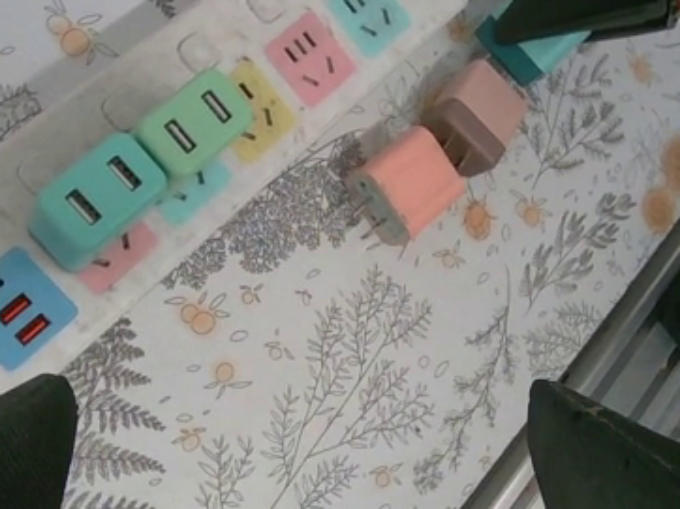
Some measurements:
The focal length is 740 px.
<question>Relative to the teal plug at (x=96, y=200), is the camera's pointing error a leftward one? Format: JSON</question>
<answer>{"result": "no"}</answer>
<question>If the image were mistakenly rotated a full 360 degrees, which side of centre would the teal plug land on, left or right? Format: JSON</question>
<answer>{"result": "left"}</answer>
